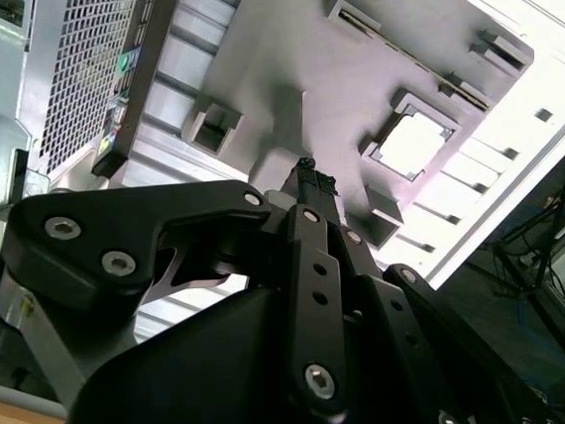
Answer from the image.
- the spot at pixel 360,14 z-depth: 273 mm
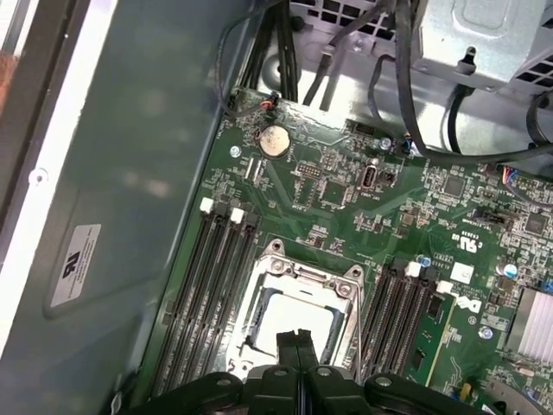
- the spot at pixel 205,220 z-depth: 229 mm
